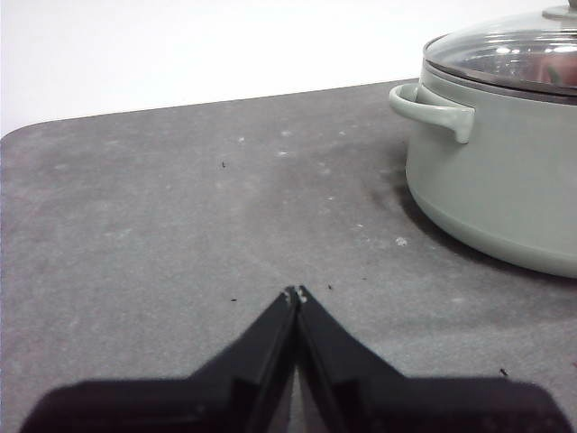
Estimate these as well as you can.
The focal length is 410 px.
- the spot at <136, 178> compared to the spot at <278, 121>, nearer: spot at <136, 178>
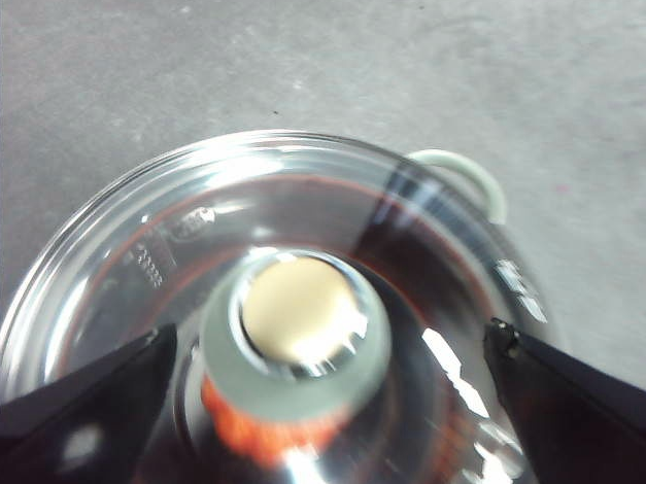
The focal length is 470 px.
- the spot at <506, 36> compared to the knob seen at <300, 314>, nearer: knob seen at <300, 314>
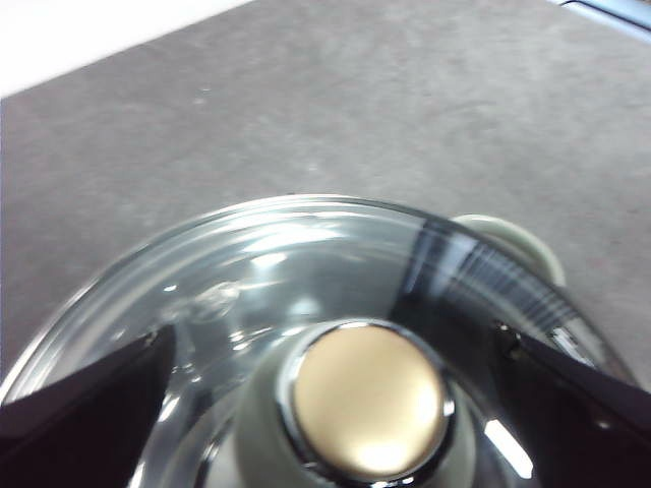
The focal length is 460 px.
- the spot at <367, 340> compared to the spot at <626, 189>, nearer: spot at <367, 340>
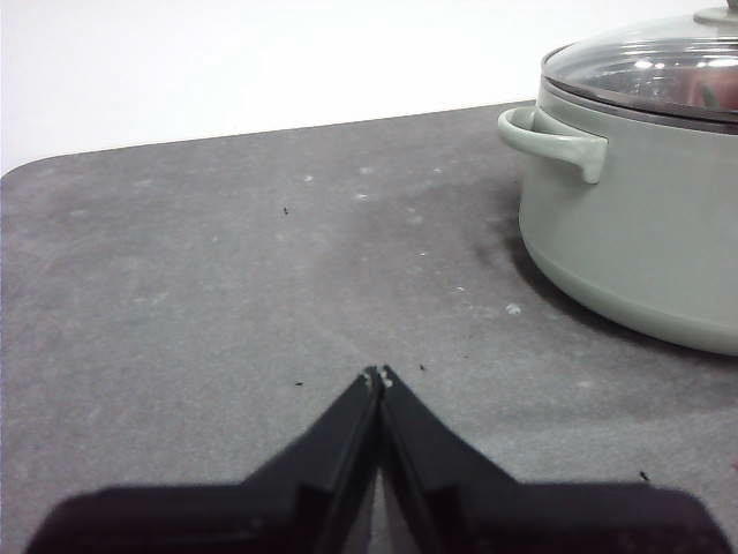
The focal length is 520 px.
- the spot at <250, 107> compared to the pot seen at <634, 231>, nearer: pot seen at <634, 231>
